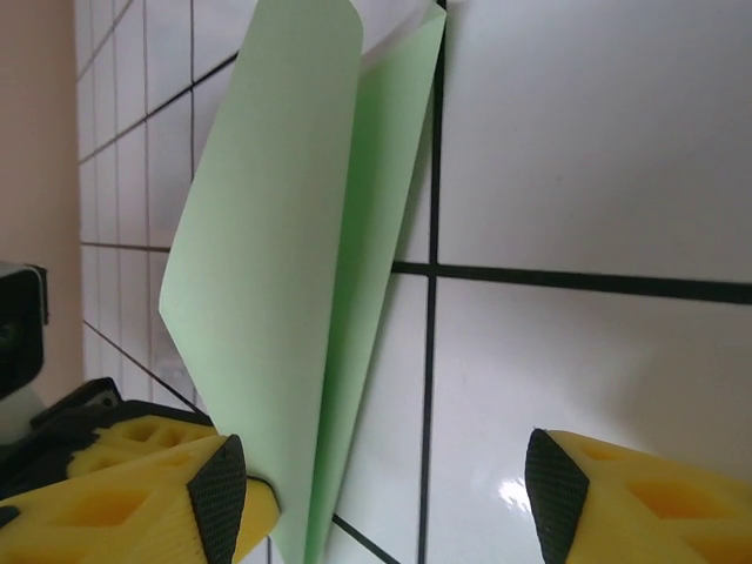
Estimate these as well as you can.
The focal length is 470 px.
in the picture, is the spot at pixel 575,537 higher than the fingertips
no

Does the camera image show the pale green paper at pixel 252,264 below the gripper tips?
no

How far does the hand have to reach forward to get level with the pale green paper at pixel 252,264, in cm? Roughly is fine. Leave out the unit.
5

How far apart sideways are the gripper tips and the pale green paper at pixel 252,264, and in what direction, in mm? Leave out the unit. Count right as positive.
-37

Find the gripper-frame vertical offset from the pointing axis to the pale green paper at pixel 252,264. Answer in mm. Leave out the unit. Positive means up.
20

